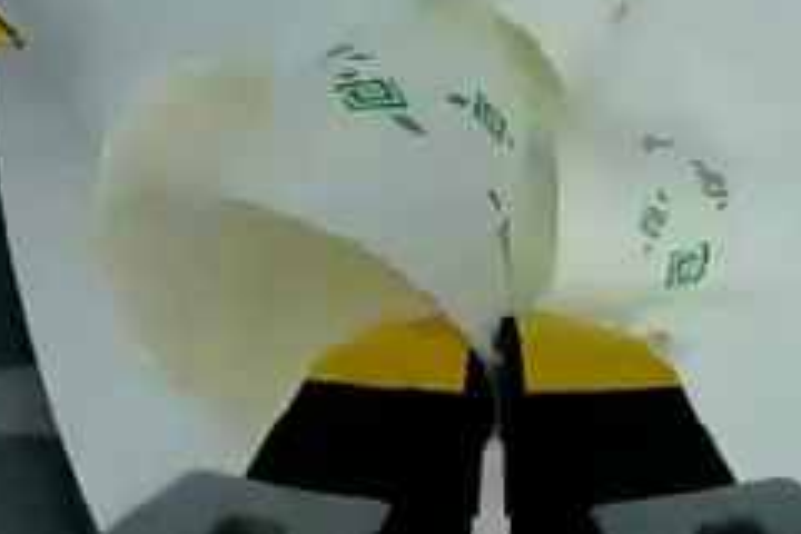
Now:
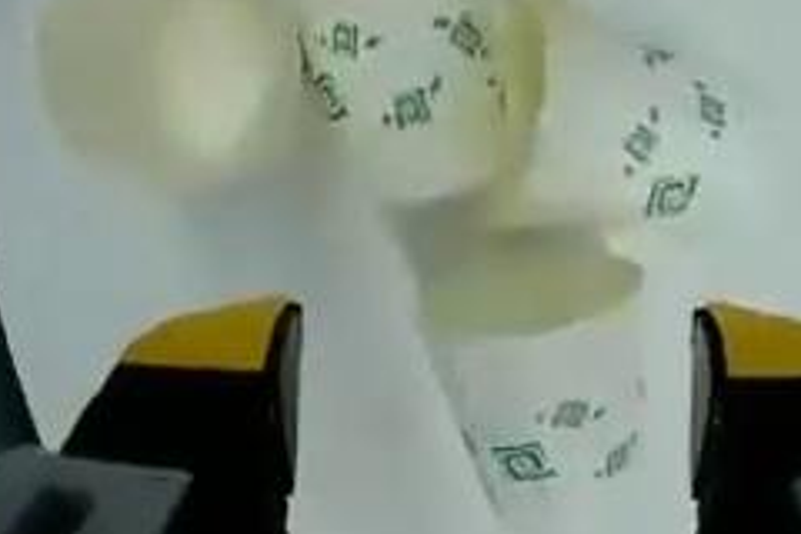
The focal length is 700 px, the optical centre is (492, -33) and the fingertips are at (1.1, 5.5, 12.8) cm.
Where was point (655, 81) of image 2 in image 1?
[657, 166]
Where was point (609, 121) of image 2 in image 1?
[620, 208]
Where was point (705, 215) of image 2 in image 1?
[723, 278]
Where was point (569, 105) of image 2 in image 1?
[582, 199]
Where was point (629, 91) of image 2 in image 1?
[634, 179]
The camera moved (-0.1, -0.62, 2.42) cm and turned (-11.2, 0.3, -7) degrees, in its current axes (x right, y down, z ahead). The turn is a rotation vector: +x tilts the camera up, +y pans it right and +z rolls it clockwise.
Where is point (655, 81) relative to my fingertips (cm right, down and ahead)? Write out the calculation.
Same point in image 1: (657, 166)
Lens distortion: too large to triangulate
Depth by eye ≈ 19.8 cm
Right of the camera = (x − centre x) × depth / focal length = (655 − 492) × 19.8 / 700 = 4.6 cm
Down from the camera = (y − centre y) × depth / focal length = (81 − (-33)) × 19.8 / 700 = 3.2 cm
From the fingertips = (right, down, depth) − fingertips = (4.6, 3.2, 19.8) − (1.1, 5.5, 12.8) = (3.5, -2.3, 7.0) cm
Between the fingers? no
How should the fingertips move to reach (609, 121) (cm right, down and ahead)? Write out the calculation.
Same point in image 1: (620, 208)
Lens distortion: too large to triangulate
Depth by eye ≈ 18.9 cm
Right of the camera = (x − centre x) × depth / focal length = (609 − 492) × 18.9 / 700 = 3.2 cm
Down from the camera = (y − centre y) × depth / focal length = (121 − (-33)) × 18.9 / 700 = 4.2 cm
From the fingertips = (right, down, depth) − fingertips = (3.2, 4.2, 18.9) − (1.1, 5.5, 12.8) = (2.1, -1.3, 6.1) cm
Between the fingers? no
